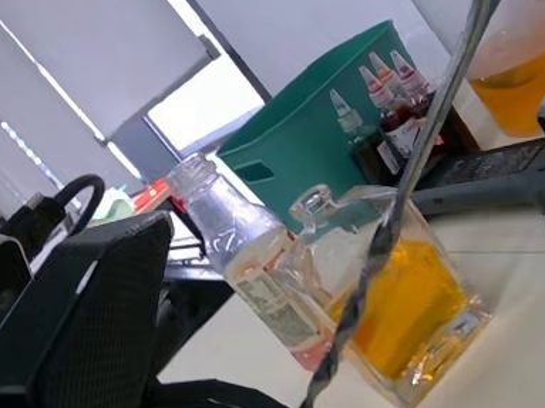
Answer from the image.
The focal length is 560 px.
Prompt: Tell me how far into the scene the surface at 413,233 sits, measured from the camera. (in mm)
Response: 346 mm

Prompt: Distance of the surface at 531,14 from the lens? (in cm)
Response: 45.4 cm

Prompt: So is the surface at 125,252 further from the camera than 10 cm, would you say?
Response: no

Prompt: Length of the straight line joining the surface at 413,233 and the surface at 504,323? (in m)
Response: 0.089 m

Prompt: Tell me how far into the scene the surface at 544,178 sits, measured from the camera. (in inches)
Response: 15.4 in

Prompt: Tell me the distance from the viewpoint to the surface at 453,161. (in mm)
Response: 534 mm

